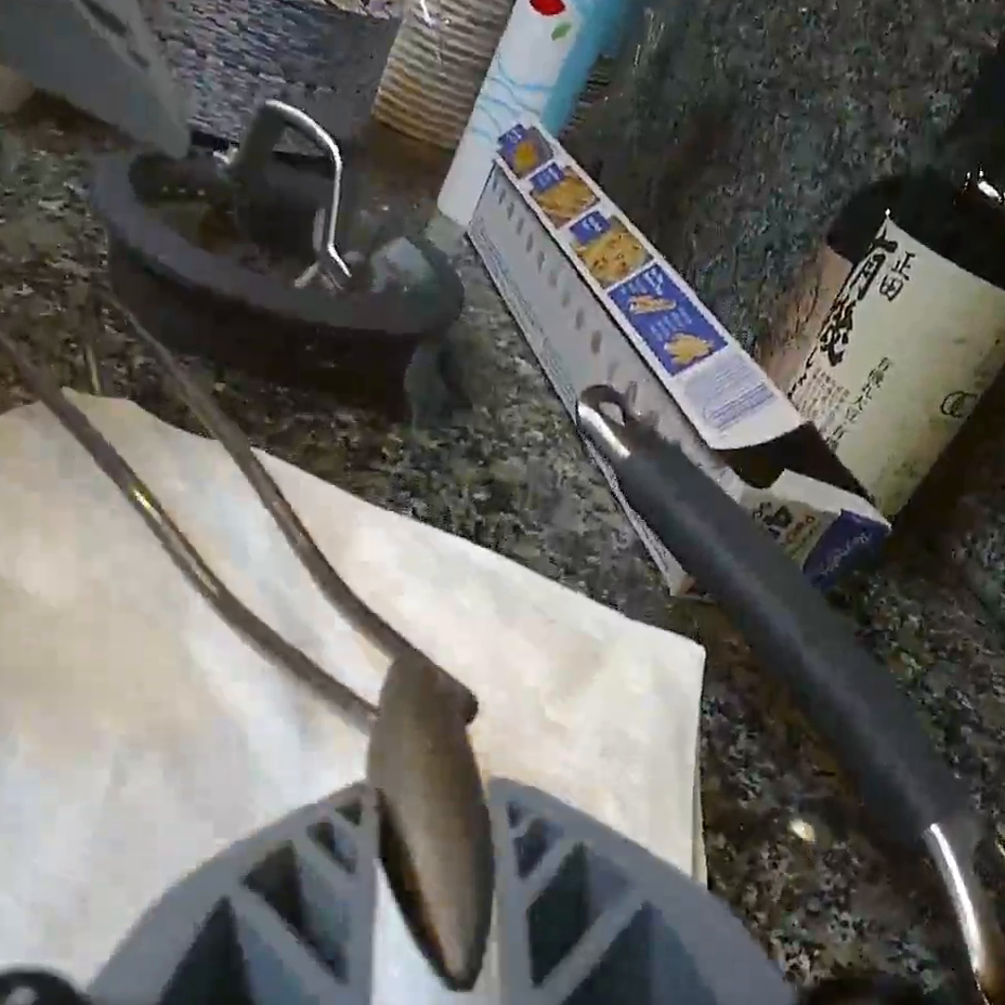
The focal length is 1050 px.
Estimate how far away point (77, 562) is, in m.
0.20
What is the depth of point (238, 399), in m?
0.36
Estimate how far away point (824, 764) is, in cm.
32.1
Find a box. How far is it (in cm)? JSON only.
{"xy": [604, 313], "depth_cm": 43.0}
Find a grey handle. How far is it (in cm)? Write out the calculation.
Pixel: (817, 656)
Endpoints: (641, 420), (986, 902)
Size in pixels = √((986 - 641)² + (902 - 420)²) = 593 px
Real size ≈ 14.9 cm
Distance = focal length · real size / size in pixels = 1050 · 14.9 / 593 = 26.4 cm
